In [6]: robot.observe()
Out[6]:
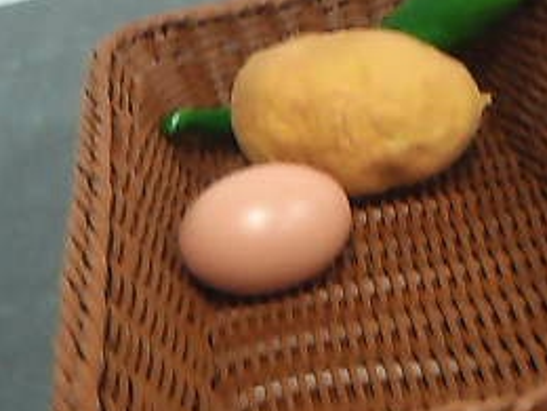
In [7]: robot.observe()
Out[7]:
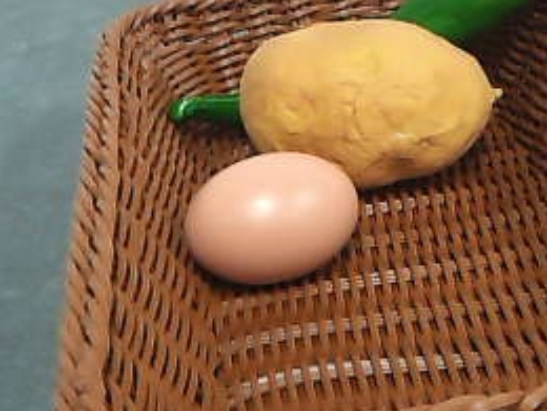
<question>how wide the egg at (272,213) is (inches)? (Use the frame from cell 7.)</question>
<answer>around 2.3 in</answer>
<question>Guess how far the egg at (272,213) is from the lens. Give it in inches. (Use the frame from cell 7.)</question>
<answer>around 12.1 in</answer>
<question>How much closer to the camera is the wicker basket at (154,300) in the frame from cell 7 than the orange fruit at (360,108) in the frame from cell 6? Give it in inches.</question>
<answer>2.1 in</answer>
